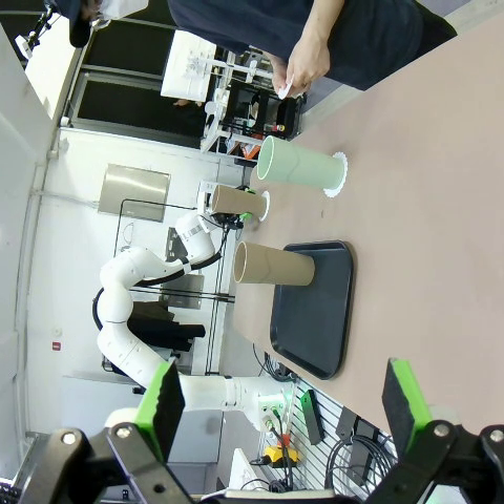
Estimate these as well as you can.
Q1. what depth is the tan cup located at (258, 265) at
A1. Approximately 74.2 cm.

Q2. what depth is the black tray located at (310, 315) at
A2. Approximately 78.9 cm.

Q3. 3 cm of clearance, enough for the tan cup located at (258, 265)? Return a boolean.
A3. false

